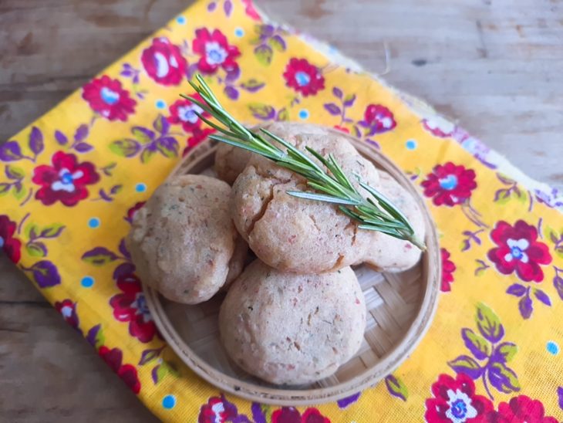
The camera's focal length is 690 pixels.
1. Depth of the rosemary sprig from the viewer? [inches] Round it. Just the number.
10
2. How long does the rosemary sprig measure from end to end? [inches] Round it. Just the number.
4
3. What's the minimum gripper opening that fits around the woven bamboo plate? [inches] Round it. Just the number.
5
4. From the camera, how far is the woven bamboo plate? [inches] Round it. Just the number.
12
